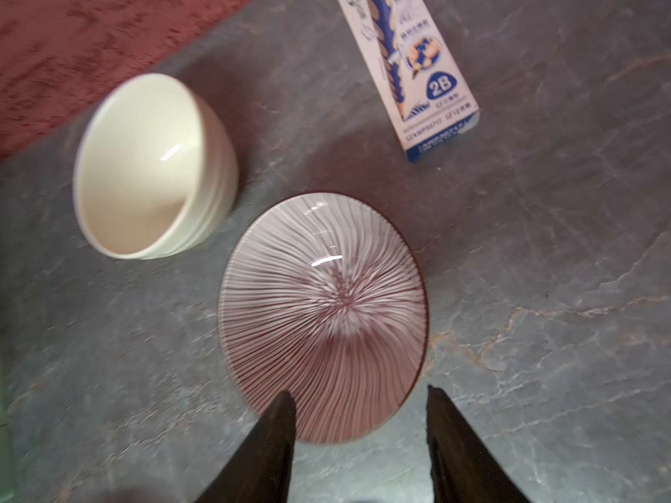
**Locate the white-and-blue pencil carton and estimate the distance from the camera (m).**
(420,73), 0.173m

